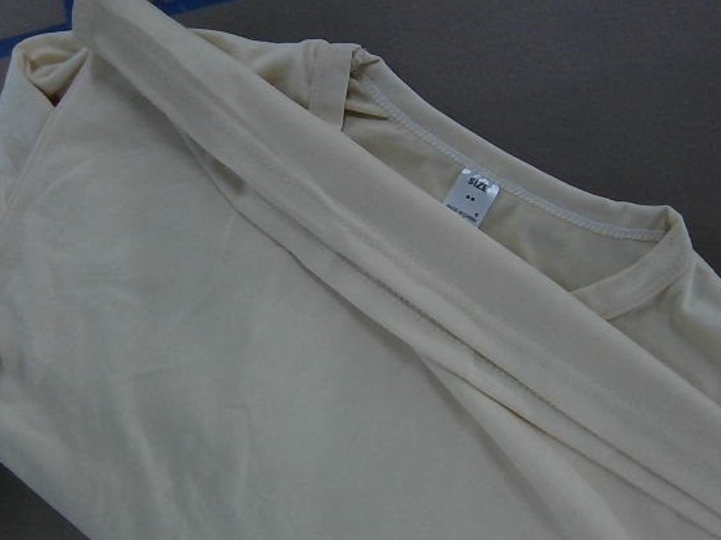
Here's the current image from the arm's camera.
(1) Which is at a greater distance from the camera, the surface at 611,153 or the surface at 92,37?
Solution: The surface at 92,37, I'd say.
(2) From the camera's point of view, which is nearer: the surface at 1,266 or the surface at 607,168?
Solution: The surface at 607,168, it seems.
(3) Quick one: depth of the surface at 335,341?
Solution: Roughly 11.8 inches.
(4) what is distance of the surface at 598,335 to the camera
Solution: Looks like 10.4 inches.
